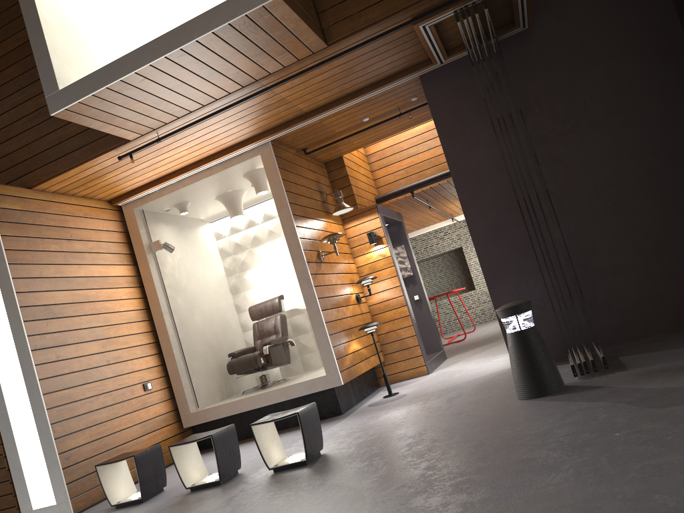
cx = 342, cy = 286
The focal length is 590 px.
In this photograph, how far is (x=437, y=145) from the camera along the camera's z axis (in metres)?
8.84

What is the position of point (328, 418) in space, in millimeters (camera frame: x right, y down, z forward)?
(-148, 1429, 6383)

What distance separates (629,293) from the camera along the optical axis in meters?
5.35

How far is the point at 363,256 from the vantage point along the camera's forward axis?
7.81m

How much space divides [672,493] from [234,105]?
4346 mm

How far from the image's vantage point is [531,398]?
13.8 feet

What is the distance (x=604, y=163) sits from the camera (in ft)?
17.7

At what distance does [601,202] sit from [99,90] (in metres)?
4.34

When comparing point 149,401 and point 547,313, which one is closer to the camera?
point 547,313

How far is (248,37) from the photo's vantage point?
424cm

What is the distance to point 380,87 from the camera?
573cm

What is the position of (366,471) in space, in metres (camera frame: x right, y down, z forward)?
(0.15, 1.13, 3.59)

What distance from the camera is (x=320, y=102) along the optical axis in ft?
19.1

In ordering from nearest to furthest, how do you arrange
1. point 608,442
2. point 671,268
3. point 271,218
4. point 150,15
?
point 608,442
point 671,268
point 150,15
point 271,218

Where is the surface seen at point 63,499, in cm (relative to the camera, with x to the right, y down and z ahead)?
(-240, 185, 511)

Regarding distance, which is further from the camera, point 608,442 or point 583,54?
point 583,54

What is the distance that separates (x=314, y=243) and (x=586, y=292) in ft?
9.44

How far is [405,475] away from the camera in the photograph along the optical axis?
10.6ft

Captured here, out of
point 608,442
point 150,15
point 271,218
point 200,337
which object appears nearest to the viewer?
point 608,442

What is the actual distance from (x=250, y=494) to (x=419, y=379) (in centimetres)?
384

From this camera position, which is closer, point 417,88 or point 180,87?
point 180,87

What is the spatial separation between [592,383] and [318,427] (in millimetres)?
2014

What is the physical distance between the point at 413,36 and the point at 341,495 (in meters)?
3.77
